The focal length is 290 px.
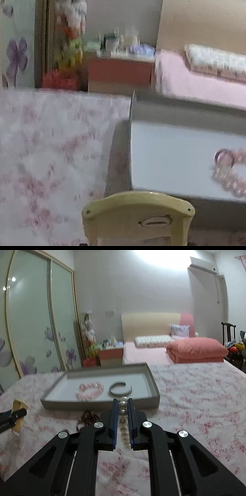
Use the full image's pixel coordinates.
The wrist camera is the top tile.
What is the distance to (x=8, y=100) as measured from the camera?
1.375 feet

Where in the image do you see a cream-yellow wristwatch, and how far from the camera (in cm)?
(136,218), 10.9 cm

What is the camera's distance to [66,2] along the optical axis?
1928mm

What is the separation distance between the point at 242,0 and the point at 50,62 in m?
1.574

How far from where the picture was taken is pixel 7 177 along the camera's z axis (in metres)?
0.251

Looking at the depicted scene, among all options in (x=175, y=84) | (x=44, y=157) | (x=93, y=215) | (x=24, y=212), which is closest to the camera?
(x=93, y=215)

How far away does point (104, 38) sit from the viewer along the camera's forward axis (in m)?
2.117

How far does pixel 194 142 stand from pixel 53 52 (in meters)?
2.033

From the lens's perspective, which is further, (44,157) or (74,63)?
(74,63)

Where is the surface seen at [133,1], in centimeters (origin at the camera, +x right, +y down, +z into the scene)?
(6.5, -96.3, 208.6)

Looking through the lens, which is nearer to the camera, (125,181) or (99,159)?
(125,181)

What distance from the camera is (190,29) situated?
207.6 cm

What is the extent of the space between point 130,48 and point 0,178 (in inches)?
74.76

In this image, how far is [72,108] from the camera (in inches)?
16.01

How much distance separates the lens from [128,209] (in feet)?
0.352

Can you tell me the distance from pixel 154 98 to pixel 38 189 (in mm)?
206

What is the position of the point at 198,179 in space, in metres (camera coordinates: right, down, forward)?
(0.076, 0.055, 0.275)

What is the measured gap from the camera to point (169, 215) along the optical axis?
0.108m
